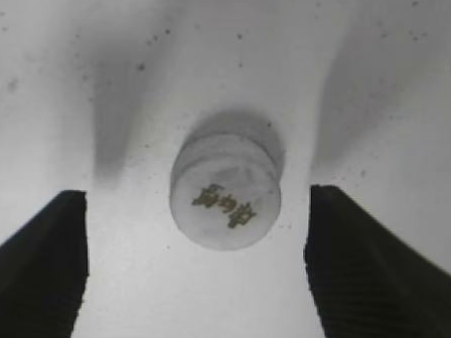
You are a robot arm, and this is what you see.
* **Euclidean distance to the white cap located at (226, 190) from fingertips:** 1.1 cm
